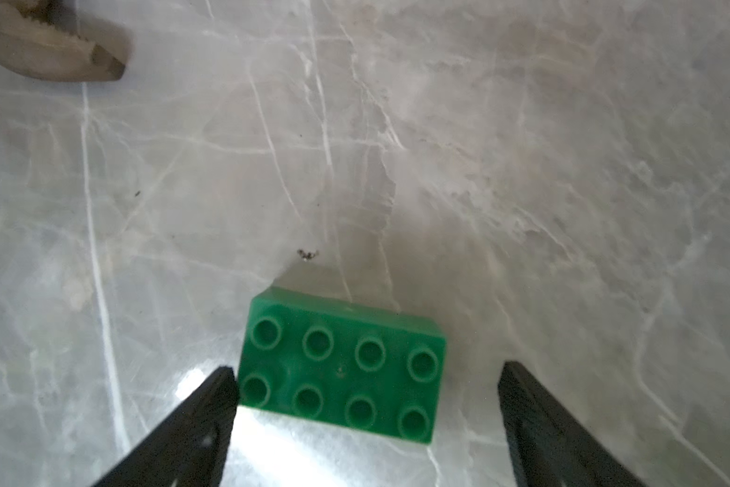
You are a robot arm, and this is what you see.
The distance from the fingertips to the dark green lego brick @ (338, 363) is 0.4 inches.
